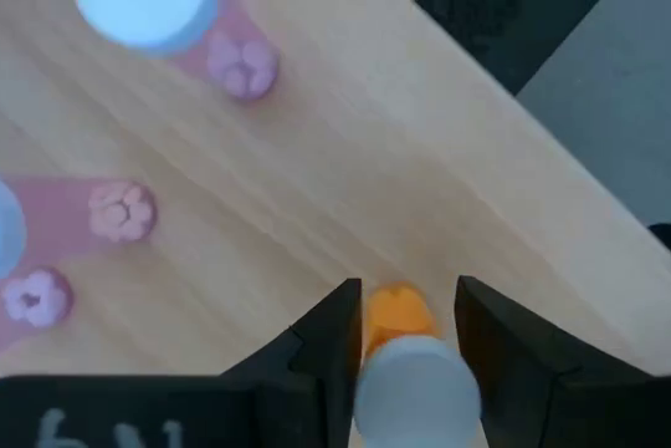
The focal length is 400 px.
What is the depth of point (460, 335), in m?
0.098
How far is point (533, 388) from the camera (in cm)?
6.4
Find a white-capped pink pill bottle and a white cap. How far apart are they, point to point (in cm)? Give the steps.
White-capped pink pill bottle: at (199, 32), depth: about 7.6 cm
White cap: at (418, 393), depth: about 7.8 cm
Difference in the image plane: about 8.2 cm
Depth difference = 7.8 - 7.6 = 0.2 cm
Total distance = sqrt(difference in the image plane^2 + depth difference^2) = sqrt(8.2^2 + 0.2^2) = 8.2 cm
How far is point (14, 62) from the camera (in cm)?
13.4
